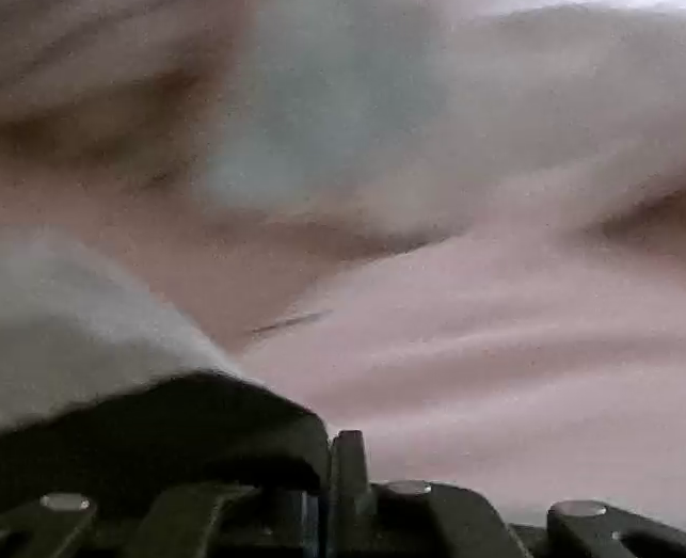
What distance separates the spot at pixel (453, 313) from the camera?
15.6 inches
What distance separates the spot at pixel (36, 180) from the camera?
18.4 inches
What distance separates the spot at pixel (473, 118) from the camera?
17.5 inches
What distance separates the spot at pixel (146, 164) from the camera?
18.2 inches
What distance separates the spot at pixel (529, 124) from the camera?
17.7 inches
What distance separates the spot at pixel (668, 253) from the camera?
19.5 inches
